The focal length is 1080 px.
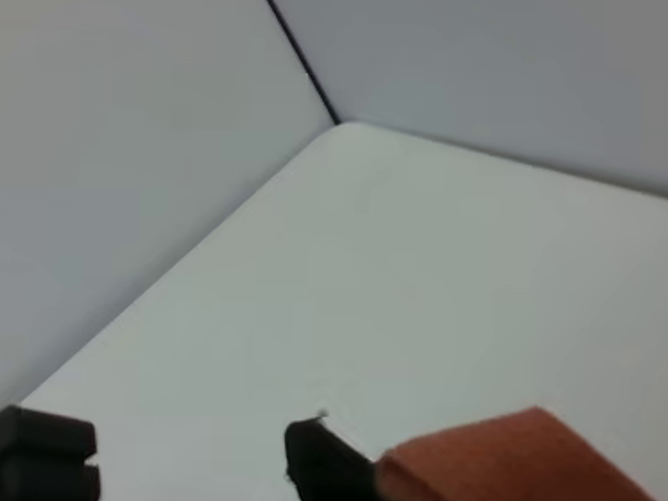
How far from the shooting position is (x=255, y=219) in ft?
2.38

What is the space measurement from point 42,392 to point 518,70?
0.36m

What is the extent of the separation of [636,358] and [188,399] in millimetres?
256

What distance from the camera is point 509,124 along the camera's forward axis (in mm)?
610

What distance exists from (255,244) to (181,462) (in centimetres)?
17.5

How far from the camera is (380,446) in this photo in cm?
51.2

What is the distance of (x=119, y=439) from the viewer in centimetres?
62.0

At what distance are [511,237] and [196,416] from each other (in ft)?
0.65

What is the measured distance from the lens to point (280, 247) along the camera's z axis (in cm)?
68.4

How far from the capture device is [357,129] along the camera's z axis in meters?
0.75

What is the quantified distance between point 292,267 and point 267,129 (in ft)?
0.49

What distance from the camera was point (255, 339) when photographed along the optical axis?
625 millimetres

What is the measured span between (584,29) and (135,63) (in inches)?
12.41

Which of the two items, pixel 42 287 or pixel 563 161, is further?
pixel 42 287

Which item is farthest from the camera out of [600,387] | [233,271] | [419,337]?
[233,271]

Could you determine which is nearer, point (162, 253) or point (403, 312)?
point (403, 312)

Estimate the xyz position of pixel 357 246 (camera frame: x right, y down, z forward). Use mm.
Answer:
(14, -3, 645)

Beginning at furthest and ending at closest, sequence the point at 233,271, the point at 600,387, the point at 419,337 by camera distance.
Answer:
1. the point at 233,271
2. the point at 419,337
3. the point at 600,387

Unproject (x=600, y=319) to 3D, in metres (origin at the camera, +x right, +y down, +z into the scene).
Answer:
(0.124, 0.032, 0.506)

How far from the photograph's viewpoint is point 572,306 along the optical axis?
1.711 ft

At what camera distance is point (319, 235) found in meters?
0.67

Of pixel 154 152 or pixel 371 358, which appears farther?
pixel 154 152

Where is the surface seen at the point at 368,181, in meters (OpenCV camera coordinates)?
(0.022, -0.044, 0.693)
